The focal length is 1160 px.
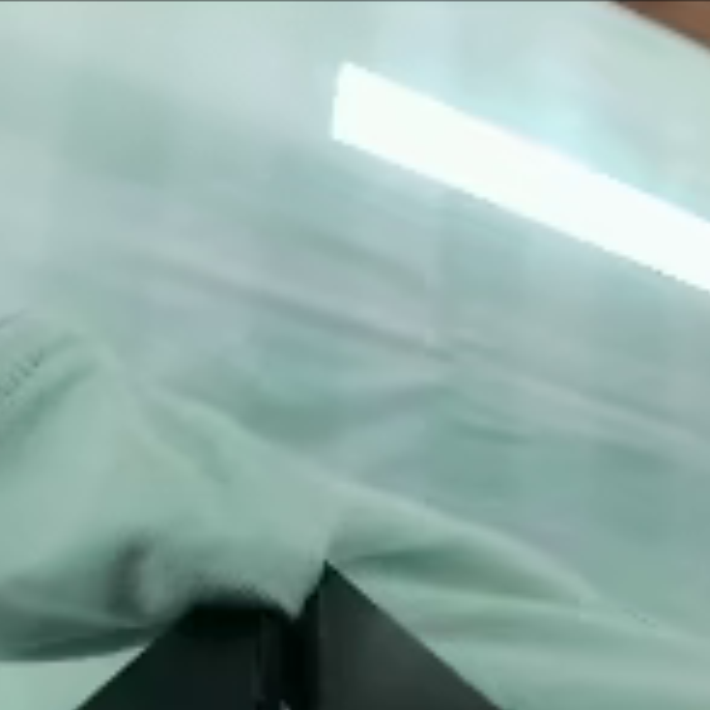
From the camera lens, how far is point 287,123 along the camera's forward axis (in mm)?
464

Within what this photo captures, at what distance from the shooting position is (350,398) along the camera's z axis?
0.43 m

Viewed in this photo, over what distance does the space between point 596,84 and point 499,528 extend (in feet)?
0.76

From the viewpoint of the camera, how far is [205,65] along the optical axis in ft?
1.50

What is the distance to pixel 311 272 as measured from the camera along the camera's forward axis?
0.44 metres

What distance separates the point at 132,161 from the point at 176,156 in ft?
0.06

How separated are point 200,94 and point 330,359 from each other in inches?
4.52

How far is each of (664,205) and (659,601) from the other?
18.9 cm

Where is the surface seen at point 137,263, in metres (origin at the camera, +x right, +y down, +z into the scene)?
(-0.077, -0.032, 0.410)

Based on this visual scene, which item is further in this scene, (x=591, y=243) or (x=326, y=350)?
(x=591, y=243)

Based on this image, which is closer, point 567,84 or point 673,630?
point 673,630

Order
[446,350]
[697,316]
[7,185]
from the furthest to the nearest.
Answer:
[697,316] > [446,350] > [7,185]

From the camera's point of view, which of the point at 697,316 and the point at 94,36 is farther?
the point at 697,316

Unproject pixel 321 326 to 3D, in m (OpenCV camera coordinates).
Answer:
(-0.013, -0.011, 0.437)

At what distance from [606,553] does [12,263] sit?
0.26m

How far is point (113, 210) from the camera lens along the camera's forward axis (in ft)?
1.35

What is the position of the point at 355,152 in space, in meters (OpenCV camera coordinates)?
(0.000, -0.082, 0.475)

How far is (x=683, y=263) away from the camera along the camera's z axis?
0.55m

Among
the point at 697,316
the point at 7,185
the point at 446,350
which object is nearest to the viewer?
the point at 7,185

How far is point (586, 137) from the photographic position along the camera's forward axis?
54.3 cm

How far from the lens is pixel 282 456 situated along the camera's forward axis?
1.346ft

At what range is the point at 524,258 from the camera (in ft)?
1.64

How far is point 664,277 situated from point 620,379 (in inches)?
2.46
